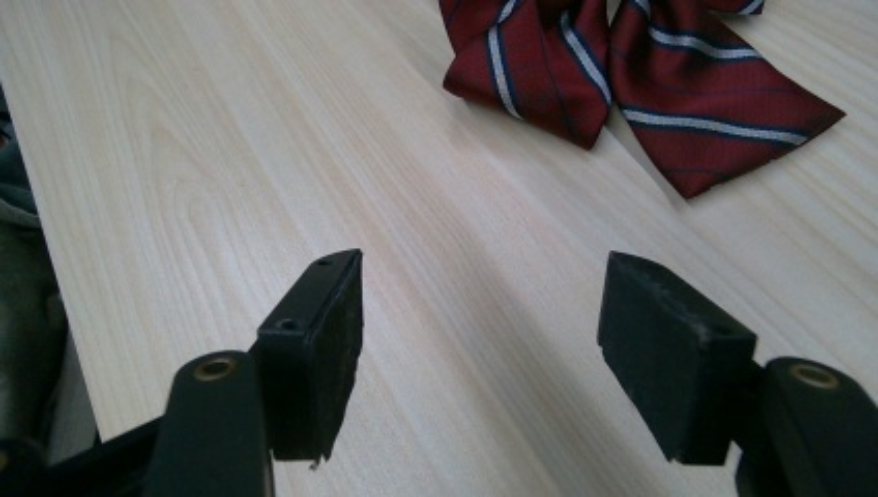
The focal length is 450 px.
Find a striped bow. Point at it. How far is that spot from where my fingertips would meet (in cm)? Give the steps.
Where the fingertips would meet: pixel (474, 274), depth ≈ 11.2 cm
Striped bow: pixel (717, 112), depth ≈ 16.3 cm
Forward = object depth - fingertip depth = 16.3 - 11.2 = 5.1 cm
Right of the fingertips ≈ 9.3 cm
Down from the fingertips ≈ -5.6 cm
Straight-line distance = sqrt(forward^2 + right^2 + down^2) = sqrt(5.1^2 + 9.3^2 + (-5.6)^2) = 12.0 cm
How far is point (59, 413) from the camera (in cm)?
25.5
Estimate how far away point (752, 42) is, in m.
0.181
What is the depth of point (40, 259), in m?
0.285
